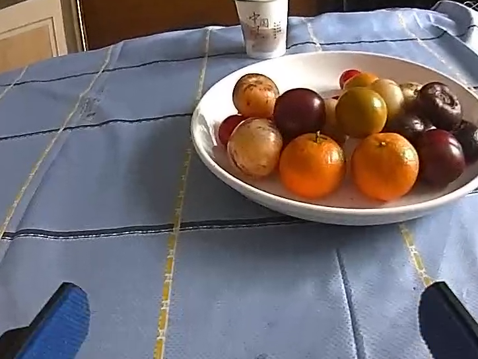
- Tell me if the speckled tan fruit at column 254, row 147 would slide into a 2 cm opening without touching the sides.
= nope
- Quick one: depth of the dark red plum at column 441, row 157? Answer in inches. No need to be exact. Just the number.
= 10
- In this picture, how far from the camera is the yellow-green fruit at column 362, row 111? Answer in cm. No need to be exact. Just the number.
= 28
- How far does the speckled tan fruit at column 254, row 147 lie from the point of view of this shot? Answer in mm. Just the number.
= 286
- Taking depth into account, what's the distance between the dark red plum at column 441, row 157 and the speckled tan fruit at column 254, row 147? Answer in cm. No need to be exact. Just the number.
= 13
